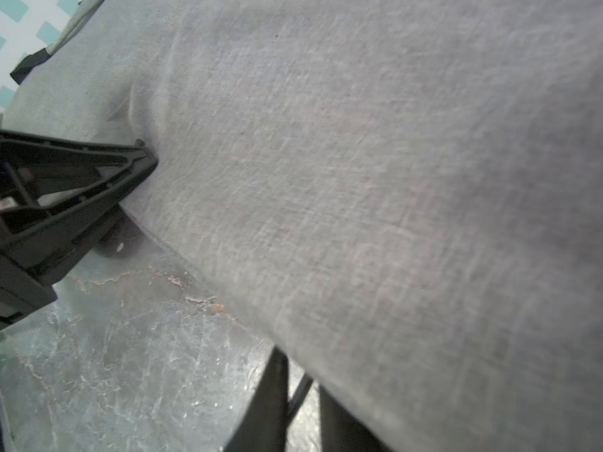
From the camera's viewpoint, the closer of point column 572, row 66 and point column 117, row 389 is point column 572, row 66.
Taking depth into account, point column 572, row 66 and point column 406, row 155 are 50 mm apart.
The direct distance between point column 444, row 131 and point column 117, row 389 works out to 223 mm.
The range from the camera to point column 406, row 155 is 77 mm.
